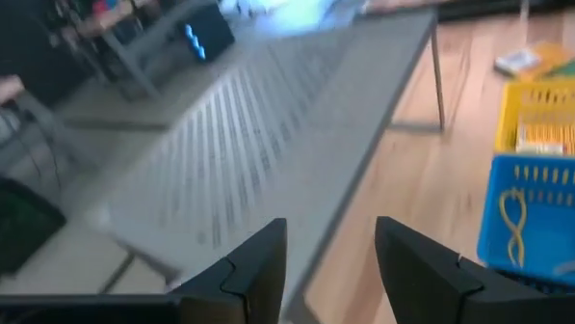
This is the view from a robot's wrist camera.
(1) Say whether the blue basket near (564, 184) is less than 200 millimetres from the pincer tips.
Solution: no
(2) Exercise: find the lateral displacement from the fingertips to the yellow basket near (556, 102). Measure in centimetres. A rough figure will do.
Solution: right by 26
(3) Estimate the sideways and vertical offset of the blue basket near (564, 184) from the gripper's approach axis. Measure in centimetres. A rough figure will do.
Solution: right by 22 / down by 4
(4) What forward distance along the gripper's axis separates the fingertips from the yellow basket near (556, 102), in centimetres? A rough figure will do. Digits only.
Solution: 24
